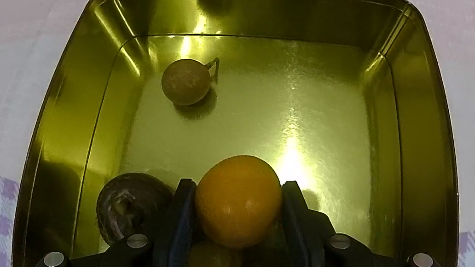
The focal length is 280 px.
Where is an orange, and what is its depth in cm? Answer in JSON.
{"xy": [239, 193], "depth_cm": 9.7}
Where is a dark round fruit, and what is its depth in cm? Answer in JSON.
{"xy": [132, 195], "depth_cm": 11.1}
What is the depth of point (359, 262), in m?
0.065
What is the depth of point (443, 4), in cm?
17.0
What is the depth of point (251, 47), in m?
0.163
